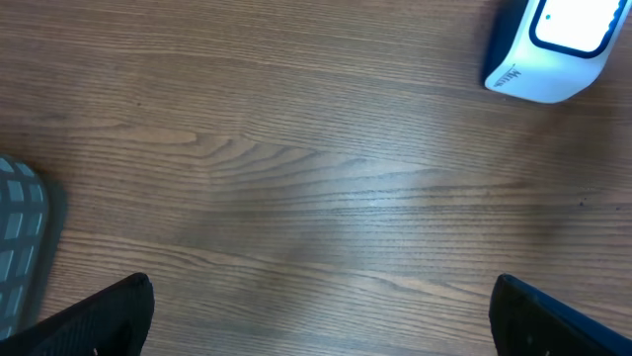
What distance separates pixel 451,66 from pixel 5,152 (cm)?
50.6 cm
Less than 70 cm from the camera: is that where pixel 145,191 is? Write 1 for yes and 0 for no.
1
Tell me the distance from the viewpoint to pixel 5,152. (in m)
0.349 m
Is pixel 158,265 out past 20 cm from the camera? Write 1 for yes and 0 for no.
1
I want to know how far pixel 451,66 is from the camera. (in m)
0.363 m
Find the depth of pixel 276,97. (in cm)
35.8 cm
